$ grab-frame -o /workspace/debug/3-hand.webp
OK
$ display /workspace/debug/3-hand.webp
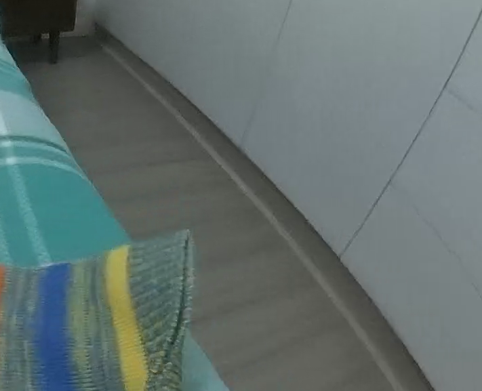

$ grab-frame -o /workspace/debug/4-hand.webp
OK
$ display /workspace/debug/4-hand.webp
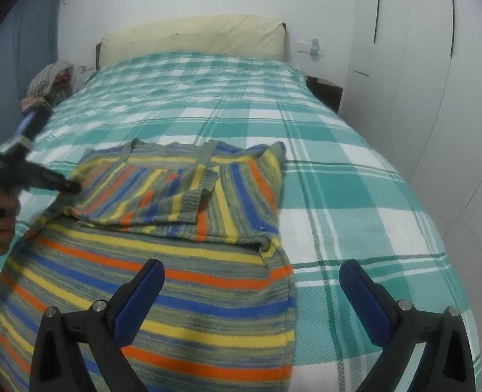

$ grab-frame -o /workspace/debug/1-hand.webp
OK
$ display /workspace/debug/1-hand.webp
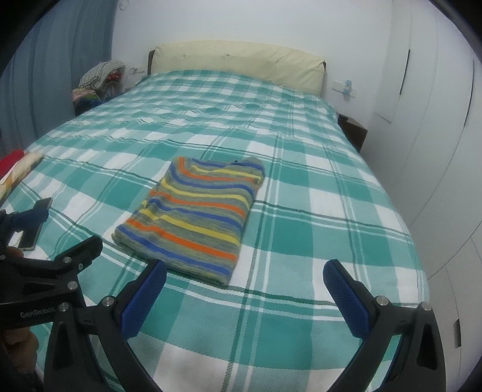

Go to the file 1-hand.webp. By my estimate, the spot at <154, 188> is 0.326 m from the camera.
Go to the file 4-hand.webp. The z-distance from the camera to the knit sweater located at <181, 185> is 0.259 m.
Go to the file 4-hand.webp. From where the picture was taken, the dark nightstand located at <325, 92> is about 1.300 m away.
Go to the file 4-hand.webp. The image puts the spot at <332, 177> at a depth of 0.280 m.
